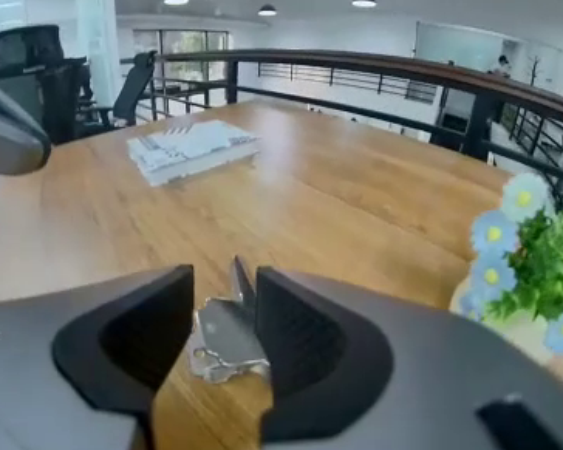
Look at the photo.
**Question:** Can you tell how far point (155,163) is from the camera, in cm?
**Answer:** 34.5

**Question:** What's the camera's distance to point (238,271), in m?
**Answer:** 0.251

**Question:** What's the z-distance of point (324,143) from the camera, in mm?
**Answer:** 559

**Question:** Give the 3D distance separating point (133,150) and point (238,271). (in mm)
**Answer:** 335

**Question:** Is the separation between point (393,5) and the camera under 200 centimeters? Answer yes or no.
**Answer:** No.

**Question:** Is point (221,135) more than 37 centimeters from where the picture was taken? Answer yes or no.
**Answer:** Yes.

